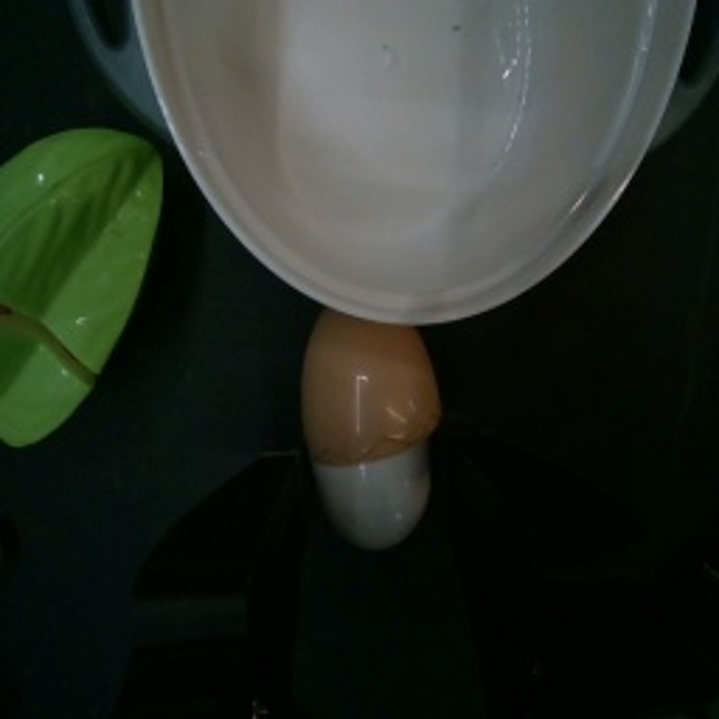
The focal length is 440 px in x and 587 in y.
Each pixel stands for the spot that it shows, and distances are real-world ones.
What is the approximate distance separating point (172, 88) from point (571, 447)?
155 millimetres

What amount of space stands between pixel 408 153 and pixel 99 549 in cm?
15.7

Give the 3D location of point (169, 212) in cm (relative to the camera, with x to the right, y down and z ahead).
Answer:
(-6.4, -3.8, 14.7)

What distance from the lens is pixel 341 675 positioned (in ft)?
0.580

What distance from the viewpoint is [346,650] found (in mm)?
175

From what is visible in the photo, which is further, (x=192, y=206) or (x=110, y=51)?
(x=192, y=206)

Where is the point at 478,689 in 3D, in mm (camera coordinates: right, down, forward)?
(48, 100, 179)

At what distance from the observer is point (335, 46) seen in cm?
14.0

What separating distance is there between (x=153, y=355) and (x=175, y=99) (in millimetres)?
79

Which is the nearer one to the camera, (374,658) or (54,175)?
(54,175)

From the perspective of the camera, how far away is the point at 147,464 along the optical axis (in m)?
0.161

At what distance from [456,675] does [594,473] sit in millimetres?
82

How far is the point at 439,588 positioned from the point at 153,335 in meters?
0.128

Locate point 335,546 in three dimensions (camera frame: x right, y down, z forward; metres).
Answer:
(-0.010, 0.053, 0.168)

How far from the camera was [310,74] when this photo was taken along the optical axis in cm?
14.1

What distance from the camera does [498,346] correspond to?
0.158 metres

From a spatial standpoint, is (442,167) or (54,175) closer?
(54,175)

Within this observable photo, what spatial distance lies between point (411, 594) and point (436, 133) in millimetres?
128

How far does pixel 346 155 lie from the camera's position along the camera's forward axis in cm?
14.5

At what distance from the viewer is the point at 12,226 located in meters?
0.110

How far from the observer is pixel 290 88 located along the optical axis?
0.142m
